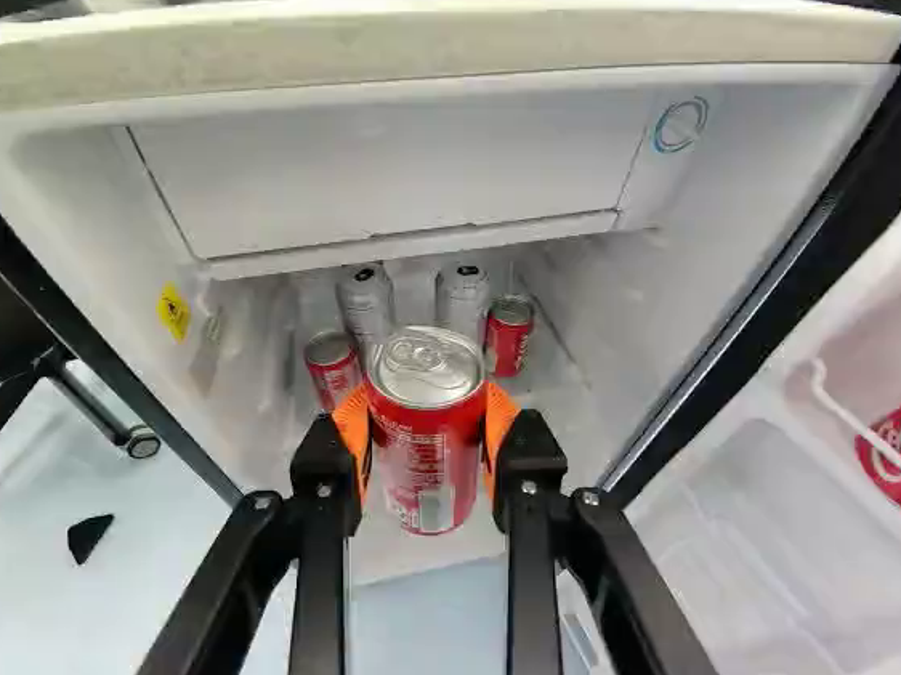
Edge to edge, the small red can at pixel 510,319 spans 5.2 cm.
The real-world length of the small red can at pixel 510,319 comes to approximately 10.7 cm.
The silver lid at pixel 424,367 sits 16.7 cm from the camera.
